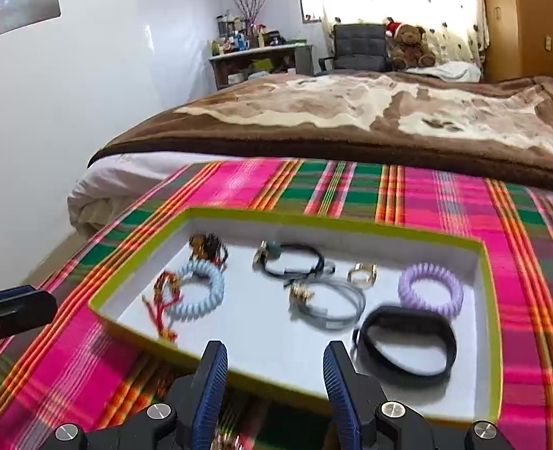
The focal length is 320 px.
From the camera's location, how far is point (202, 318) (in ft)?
0.744

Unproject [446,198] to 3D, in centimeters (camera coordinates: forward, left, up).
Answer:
(33.3, -19.9, 3.7)

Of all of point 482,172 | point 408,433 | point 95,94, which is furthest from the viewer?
point 95,94

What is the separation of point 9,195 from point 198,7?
6.620 feet

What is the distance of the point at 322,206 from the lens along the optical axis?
349mm

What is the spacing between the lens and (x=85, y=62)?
129.7 cm

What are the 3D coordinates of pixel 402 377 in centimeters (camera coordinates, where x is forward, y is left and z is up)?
(15.0, -7.1, -8.2)

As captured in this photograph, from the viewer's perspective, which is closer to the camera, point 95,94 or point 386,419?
point 386,419

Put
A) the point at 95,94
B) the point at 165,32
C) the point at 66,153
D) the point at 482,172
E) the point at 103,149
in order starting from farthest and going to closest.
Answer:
the point at 165,32
the point at 95,94
the point at 66,153
the point at 103,149
the point at 482,172

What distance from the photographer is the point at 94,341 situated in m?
0.219

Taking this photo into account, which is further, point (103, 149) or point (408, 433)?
point (103, 149)

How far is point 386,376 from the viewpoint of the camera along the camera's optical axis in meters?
0.158

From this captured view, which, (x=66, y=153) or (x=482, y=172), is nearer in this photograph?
(x=482, y=172)

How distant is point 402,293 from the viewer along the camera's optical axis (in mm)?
215

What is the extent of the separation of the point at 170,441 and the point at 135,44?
2.114 m

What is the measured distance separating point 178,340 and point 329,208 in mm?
210

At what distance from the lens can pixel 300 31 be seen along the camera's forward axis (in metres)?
2.378

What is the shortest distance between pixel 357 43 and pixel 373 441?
2.652m

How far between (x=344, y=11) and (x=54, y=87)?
86.83 inches

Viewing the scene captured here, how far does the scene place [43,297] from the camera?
131 mm

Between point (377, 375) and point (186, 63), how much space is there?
2.442 m

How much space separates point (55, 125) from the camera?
1.203 m

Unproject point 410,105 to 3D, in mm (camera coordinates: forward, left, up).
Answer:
(1021, -478, 449)
